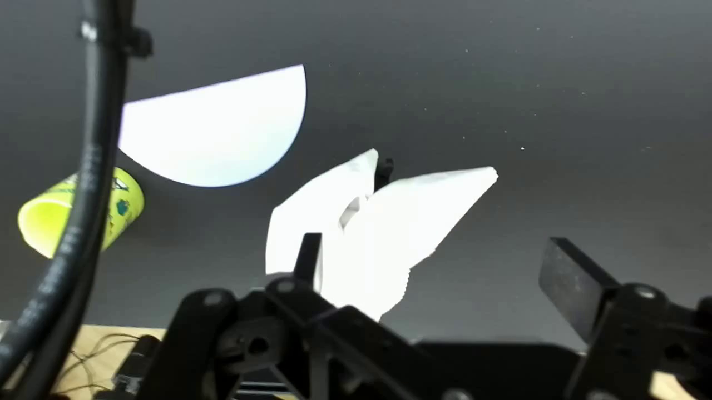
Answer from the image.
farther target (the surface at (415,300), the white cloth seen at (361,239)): the surface at (415,300)
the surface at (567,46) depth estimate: 41.7 centimeters
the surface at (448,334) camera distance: 63.3 centimeters
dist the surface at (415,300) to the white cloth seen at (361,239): 39.9 centimeters
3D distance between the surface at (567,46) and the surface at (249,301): 43.1 centimeters
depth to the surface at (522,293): 58.4 centimeters
